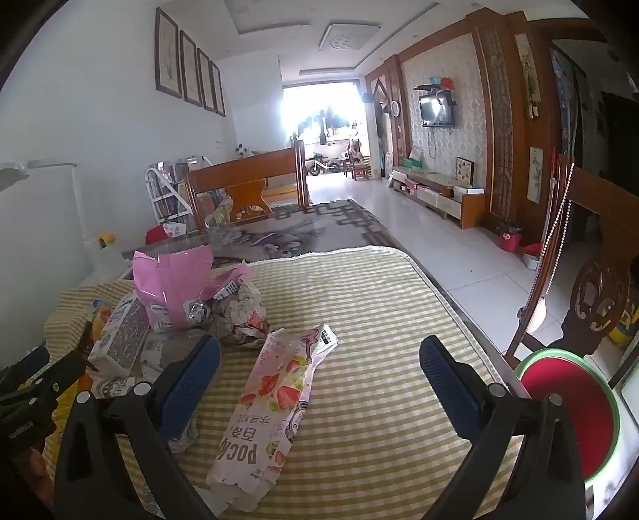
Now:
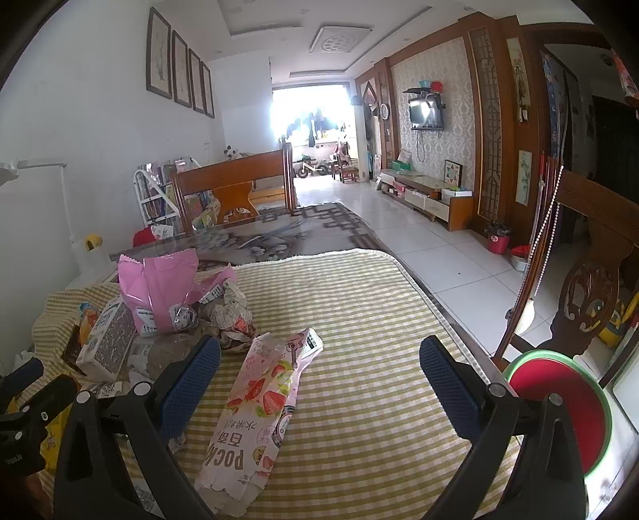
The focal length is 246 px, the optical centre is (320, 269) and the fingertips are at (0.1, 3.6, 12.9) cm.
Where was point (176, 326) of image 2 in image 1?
[191, 322]
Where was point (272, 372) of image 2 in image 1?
[286, 367]
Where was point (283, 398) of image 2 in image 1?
[297, 393]
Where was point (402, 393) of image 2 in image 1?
[415, 389]
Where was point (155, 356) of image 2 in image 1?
[168, 352]
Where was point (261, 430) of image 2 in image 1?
[275, 424]
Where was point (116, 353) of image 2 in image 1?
[129, 348]
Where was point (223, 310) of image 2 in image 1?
[237, 306]
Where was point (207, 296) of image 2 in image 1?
[221, 292]
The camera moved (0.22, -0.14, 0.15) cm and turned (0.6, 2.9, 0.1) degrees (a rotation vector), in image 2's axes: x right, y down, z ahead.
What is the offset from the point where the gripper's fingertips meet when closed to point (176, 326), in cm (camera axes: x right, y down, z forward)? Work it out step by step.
In image 1: (191, 322)
Lens distortion: too large to triangulate
Depth ~ 19.5 cm
Right of the camera ~ -13.3 cm
Down from the camera ~ 5.3 cm
Offset = (right, down, depth) - fingertips = (-13.3, 5.3, 19.5) - (0.1, 3.6, 12.9) = (-13.4, 1.7, 6.6) cm
Between the fingers? no
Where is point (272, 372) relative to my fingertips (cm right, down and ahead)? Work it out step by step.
In image 1: (286, 367)
Lens distortion: small
With the camera's turn undone = (286, 367) rotated by (-0.6, -2.9, -0.1) degrees = (273, 371)
Shift in x = 273 - 272 = 1 px, too small to triangulate
Depth ~ 17.4 cm
Right of the camera ~ -3.7 cm
Down from the camera ~ 7.9 cm
Offset = (right, down, depth) - fingertips = (-3.7, 7.9, 17.4) - (0.1, 3.6, 12.9) = (-3.8, 4.3, 4.5) cm
Between the fingers? no
